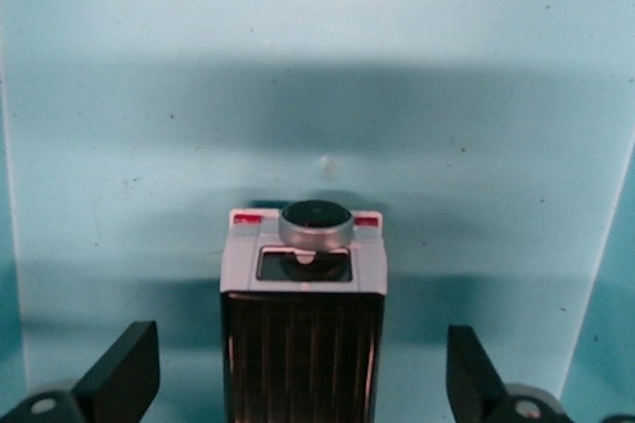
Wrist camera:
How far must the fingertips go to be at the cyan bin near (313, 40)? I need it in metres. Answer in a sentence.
The cyan bin near (313, 40) is located 0.097 m from the end effector's fingertips.

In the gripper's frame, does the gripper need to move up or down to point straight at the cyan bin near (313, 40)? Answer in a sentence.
To aim directly at the cyan bin near (313, 40), the end effector must shift, in its own frame, up.

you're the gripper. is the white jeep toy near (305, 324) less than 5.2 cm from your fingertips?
Yes.

